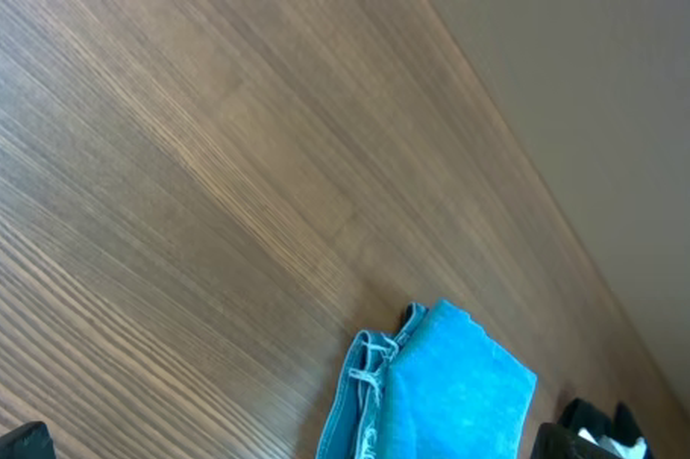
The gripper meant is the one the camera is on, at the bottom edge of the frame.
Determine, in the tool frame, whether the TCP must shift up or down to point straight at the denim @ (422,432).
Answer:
down
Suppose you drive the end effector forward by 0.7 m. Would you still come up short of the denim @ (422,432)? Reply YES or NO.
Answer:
NO
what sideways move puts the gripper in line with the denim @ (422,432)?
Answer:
right by 0.116 m
